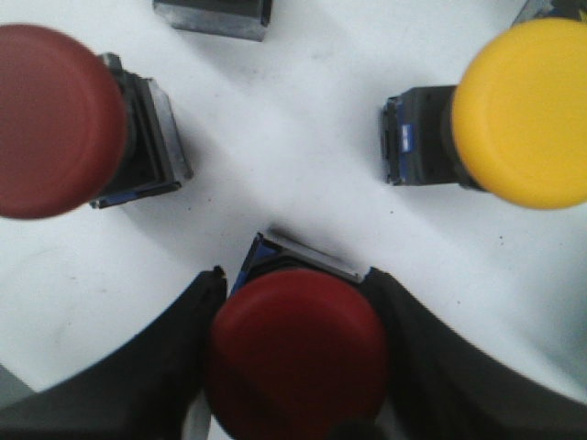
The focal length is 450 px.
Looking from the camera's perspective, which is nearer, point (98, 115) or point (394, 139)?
point (98, 115)

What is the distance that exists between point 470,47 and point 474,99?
0.279ft

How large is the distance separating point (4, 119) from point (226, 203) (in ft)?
0.279

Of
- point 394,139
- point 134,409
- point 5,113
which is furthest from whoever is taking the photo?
point 394,139

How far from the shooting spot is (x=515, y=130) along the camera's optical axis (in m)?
0.088

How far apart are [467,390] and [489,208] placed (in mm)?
110

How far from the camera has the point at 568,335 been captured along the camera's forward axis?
16.8 centimetres

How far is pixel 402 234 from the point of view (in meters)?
0.164

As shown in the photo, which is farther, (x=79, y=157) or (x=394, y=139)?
(x=394, y=139)

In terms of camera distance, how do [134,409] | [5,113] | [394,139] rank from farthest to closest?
[394,139] > [5,113] > [134,409]

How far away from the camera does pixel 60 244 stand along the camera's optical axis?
0.527ft

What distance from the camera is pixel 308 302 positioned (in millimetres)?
93

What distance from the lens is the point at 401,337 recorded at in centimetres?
9.3

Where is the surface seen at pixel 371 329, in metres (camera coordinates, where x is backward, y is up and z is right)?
(-0.094, -0.027, 0.016)

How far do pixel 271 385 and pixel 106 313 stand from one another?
3.73 inches

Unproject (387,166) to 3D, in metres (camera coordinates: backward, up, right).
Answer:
(-0.156, 0.012, 0.032)

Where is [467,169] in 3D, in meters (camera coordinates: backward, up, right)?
(-0.094, 0.006, 0.036)

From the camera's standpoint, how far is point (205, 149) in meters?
0.161

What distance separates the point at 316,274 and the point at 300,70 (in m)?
0.088

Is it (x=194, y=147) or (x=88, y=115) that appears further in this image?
(x=194, y=147)

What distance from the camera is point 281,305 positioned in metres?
0.093

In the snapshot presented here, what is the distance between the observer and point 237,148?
0.528 ft

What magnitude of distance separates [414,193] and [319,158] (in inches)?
1.45
